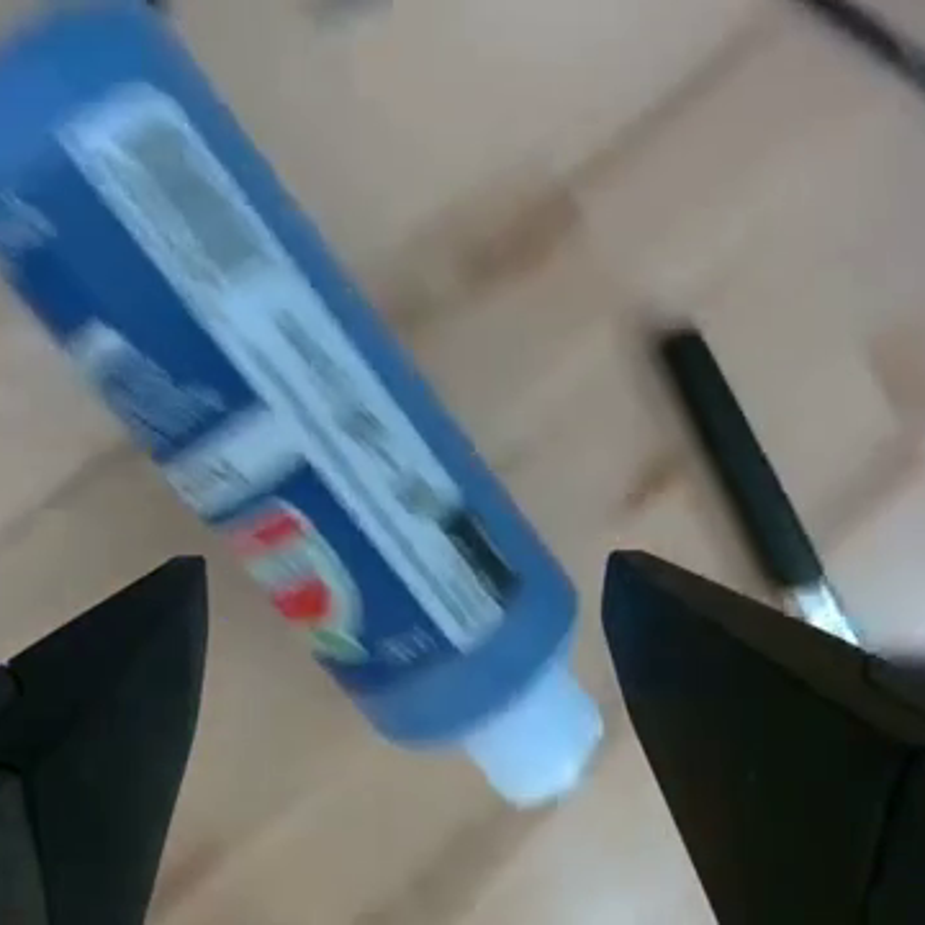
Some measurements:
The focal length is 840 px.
If you slide a sheet of paper up over the printed photo from its bottom edge, which of the blue paint bottle at (98, 170) or the white cap at (533, 746) gets hidden first?
the white cap
In a horizontally flipped copy of this photo, which side of the blue paint bottle at (98, 170) would the white cap at (533, 746) be on: right or left?
left
If the image is revealed gradually from the bottom up, which of the white cap at (533, 746) or the blue paint bottle at (98, 170) appears first?
the white cap
If a flashlight at the white cap at (533, 746) were aimed straight at the blue paint bottle at (98, 170), which way across the photo would its beam point, left or right?
left
